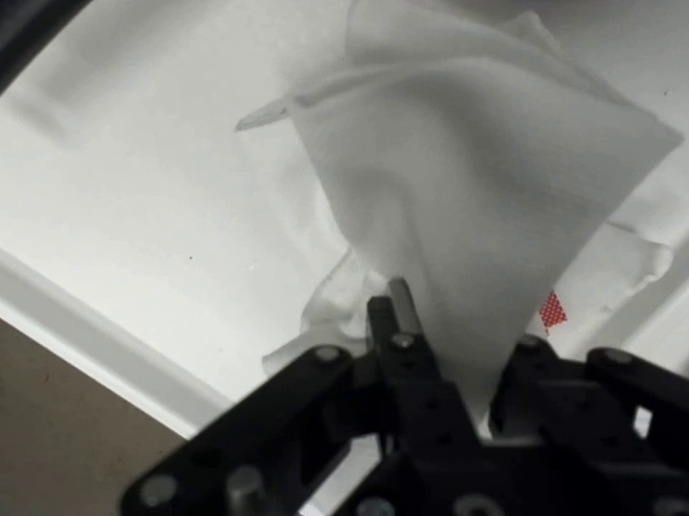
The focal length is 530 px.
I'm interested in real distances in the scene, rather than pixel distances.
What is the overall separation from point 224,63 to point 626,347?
0.267 m

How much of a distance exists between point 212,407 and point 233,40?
23.1 cm

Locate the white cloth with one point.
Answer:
[469, 165]

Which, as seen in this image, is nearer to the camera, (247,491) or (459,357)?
(247,491)

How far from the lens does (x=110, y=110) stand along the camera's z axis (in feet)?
0.997

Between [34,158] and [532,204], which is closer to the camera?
[532,204]

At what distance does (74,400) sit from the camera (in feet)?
4.532

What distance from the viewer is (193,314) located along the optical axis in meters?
0.341

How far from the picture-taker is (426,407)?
0.094m

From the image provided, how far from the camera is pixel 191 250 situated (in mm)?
326

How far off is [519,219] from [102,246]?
0.919ft

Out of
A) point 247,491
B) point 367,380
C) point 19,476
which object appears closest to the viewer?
point 247,491

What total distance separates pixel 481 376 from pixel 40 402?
5.160ft

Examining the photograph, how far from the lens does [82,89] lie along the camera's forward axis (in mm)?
302

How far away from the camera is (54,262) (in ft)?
1.123

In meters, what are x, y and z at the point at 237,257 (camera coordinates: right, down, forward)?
(-0.066, 0.000, 0.323)

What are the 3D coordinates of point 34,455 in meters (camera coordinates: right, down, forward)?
(-0.876, 0.558, 1.466)

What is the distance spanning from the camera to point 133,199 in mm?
320
